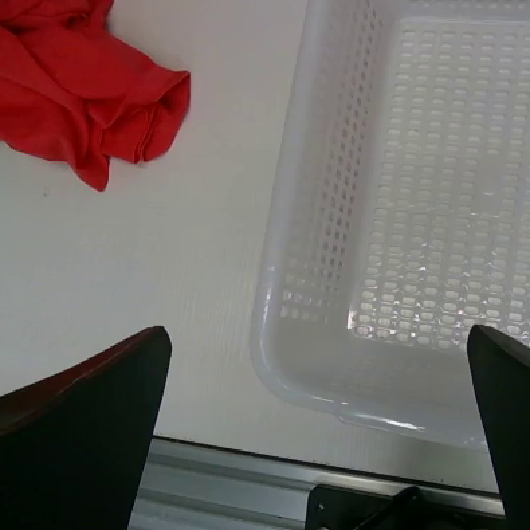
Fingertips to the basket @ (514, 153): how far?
12.3 inches
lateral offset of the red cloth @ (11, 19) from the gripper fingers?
left: 9.9 inches
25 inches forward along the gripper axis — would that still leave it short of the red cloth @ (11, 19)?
nope
